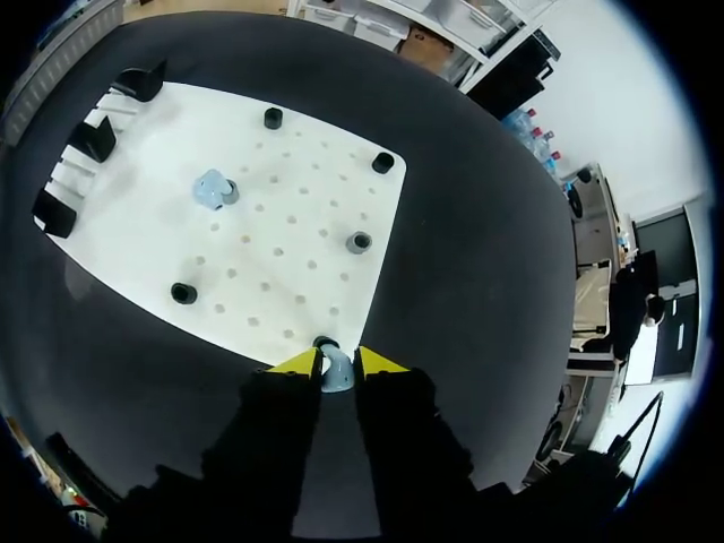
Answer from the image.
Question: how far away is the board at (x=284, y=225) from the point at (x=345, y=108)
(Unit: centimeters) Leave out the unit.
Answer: 11.3

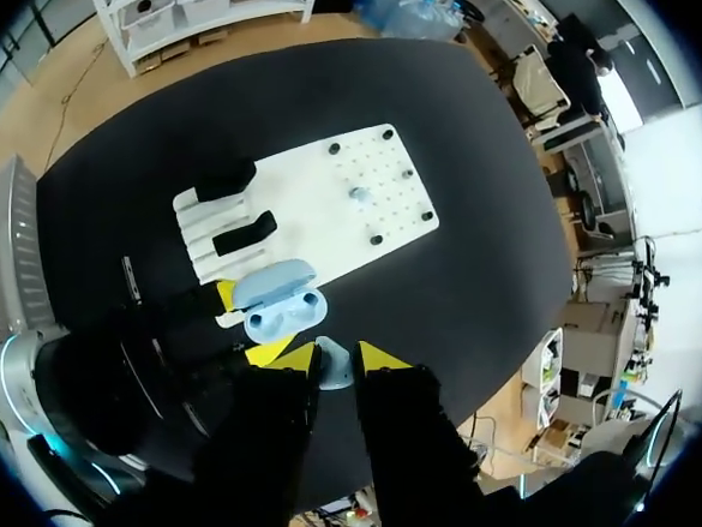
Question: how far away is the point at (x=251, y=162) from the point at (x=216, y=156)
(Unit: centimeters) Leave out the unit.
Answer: 7.1

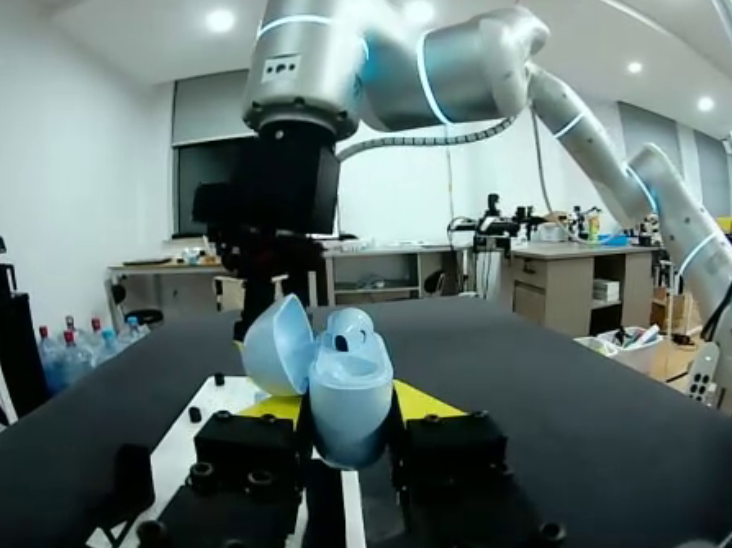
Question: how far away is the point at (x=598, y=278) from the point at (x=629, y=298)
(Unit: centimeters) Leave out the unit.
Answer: 27.0

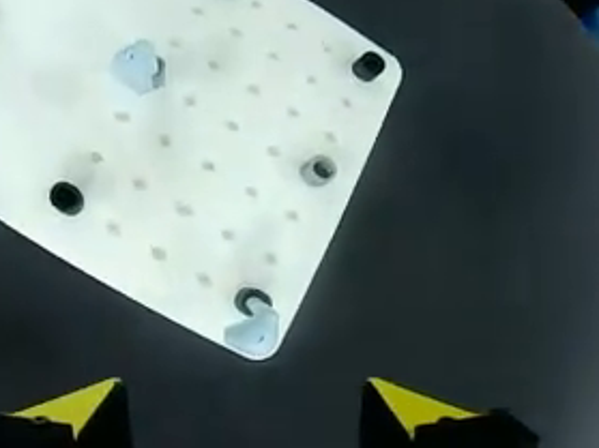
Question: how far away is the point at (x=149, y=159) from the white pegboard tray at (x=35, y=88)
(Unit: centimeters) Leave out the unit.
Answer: 5.7

